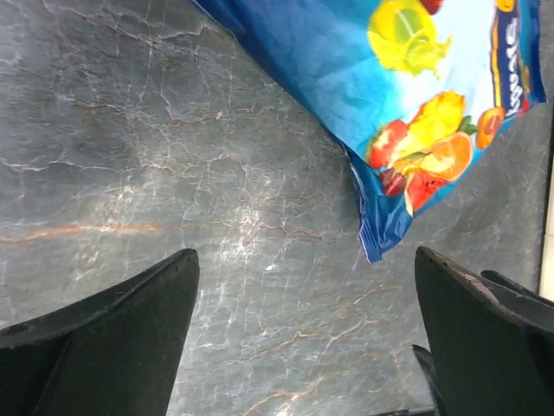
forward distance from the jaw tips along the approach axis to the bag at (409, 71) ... 8 cm
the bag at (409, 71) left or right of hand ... right
